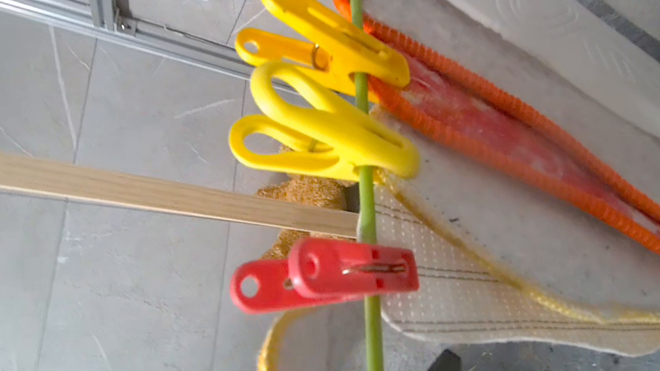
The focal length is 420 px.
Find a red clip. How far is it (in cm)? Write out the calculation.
Location: (329, 270)
Edges: (317, 238), (327, 303)
Apparent size = √((327 − 317)² + (303 − 238)²) = 66 px
Actual size ≈ 1.5 cm
Depth = focal length × actual size / apparent size = 420 × 1.5 / 66 = 9.5 cm
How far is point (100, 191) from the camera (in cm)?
36.7
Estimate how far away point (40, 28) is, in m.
0.667
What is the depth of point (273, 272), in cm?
10.8
